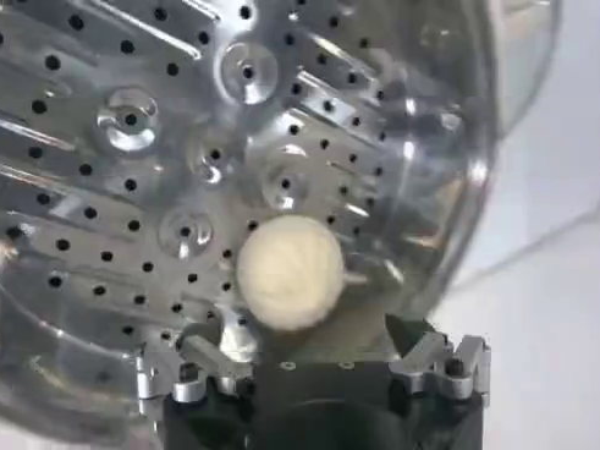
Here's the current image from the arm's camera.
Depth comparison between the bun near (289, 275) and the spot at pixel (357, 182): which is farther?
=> The spot at pixel (357, 182) is further away.
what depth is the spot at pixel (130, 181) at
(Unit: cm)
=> 22.5 cm from the camera.
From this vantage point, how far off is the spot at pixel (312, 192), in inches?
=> It's roughly 10.7 in from the lens.
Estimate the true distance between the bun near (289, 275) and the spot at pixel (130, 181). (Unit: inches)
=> 4.2 in
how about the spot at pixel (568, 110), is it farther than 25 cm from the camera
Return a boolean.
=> true
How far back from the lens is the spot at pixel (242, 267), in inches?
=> Somewhere near 10.0 in.
